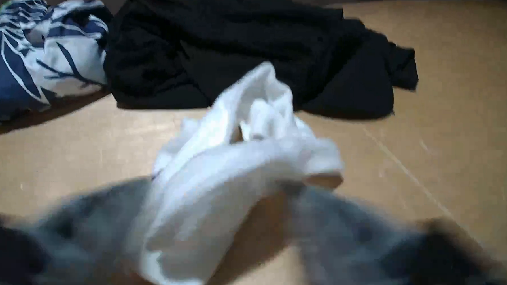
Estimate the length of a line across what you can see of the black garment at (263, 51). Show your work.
True span ≈ 28.6 cm
Opposite edges: (107, 44), (413, 58)
Apparent span = sqrt((413 - 107)^2 + (58 - 44)^2) = 306 px
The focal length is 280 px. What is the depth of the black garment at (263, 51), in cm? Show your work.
Distance = focal length * true span / apparent span = 280 * 28.6 / 306 = 26.2 cm
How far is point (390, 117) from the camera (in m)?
0.19
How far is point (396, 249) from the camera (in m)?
0.06
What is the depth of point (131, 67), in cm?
22.5
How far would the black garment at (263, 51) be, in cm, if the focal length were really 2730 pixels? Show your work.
Distance = focal length * true span / apparent span = 2730 * 28.6 / 306 = 255.2 cm
